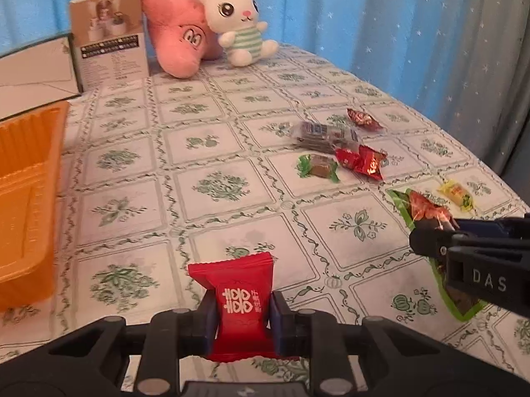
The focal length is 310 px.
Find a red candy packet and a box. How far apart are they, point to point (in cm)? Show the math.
Red candy packet: at (239, 292), depth ≈ 14.5 cm
Box: at (107, 37), depth ≈ 45.0 cm
Difference across the image ≈ 44.1 cm
Depth difference = 45.0 - 14.5 = 30.5 cm
Straight-line distance = √(difference across the image² + depth difference²) = √(44.1² + 30.5²) = 53.6 cm
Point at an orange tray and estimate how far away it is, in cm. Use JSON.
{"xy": [15, 158], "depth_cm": 31.3}
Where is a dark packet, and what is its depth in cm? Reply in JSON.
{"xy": [322, 133], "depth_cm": 33.8}
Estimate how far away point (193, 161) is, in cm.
32.9
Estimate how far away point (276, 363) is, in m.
0.180
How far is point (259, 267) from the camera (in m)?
0.154
